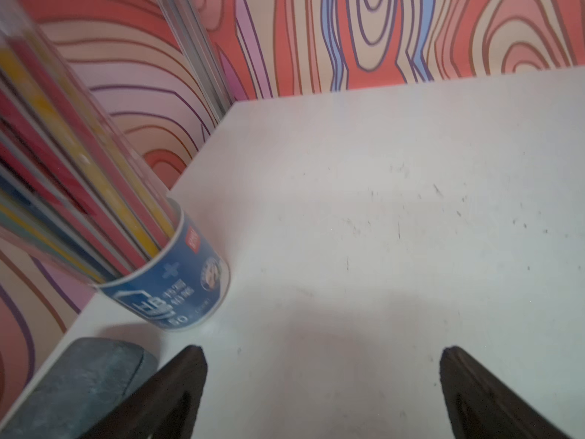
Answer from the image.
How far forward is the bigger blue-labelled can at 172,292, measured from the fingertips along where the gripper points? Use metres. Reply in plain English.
The fingertips would draw level with the bigger blue-labelled can at 172,292 after a forward move of 0.062m.
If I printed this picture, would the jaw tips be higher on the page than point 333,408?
Yes.
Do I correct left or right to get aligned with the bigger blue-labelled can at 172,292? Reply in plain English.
The side of the gripper that the bigger blue-labelled can at 172,292 is on is the left.
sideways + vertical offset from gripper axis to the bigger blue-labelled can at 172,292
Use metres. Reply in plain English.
To line the gripper up with the bigger blue-labelled can at 172,292 in its own frame, it should move 0.096m left and 0.024m down.
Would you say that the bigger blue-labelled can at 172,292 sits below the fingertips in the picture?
No.
